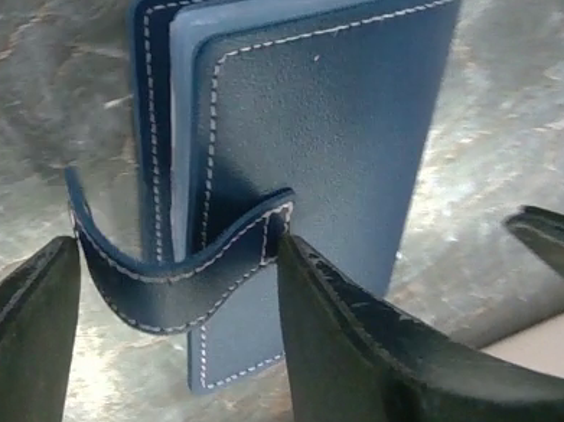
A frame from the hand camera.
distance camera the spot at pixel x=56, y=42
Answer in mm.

127

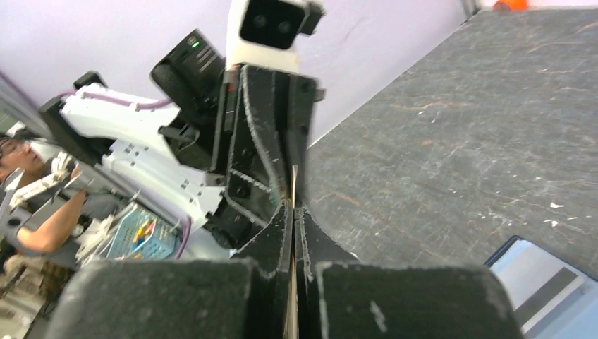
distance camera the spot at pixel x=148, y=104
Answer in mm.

381

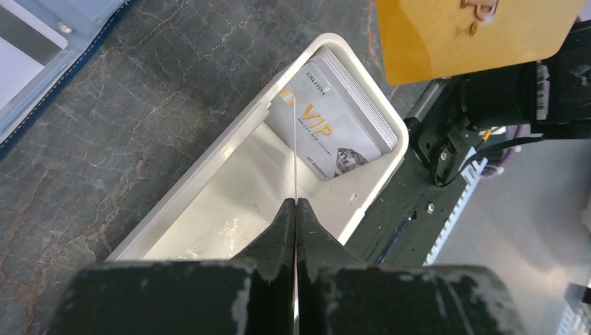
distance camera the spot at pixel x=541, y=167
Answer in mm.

435

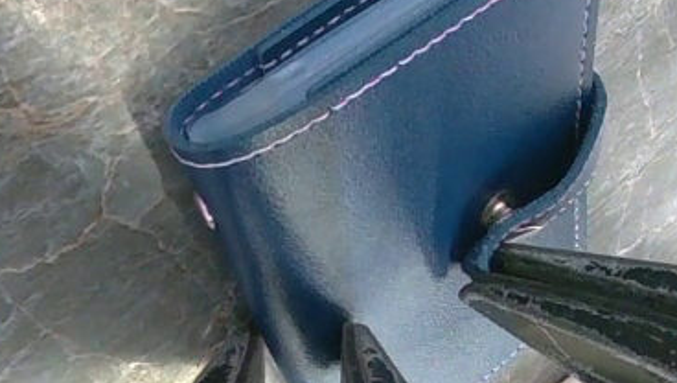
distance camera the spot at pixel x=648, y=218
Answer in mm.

244

